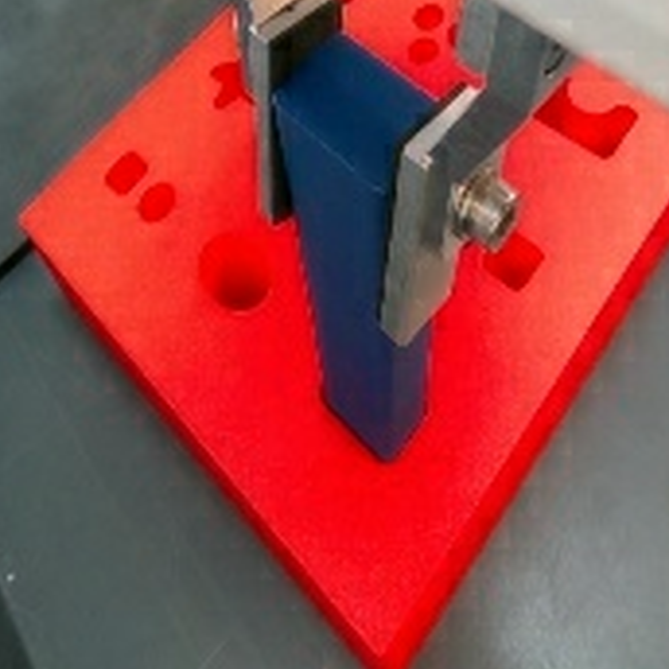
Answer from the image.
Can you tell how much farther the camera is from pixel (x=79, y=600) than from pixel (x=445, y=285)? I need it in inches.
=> 4.5 inches.
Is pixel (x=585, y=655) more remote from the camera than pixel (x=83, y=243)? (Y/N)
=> N.
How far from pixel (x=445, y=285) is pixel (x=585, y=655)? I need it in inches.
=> 5.6 inches.
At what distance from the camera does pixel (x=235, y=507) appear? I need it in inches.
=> 10.4 inches.
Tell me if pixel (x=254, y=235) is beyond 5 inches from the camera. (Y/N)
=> Y.
